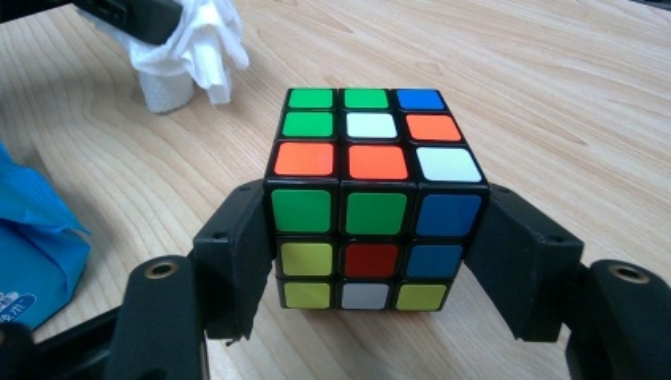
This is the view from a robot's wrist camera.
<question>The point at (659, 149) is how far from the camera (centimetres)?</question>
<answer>17.3 cm</answer>
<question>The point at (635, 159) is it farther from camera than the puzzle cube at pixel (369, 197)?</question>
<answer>yes</answer>
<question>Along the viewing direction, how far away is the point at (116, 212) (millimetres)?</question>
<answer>163 mm</answer>
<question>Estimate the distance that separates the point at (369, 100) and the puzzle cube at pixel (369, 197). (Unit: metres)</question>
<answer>0.039 m</answer>
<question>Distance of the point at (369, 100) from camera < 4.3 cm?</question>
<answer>no</answer>
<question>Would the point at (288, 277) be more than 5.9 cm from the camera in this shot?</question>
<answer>yes</answer>
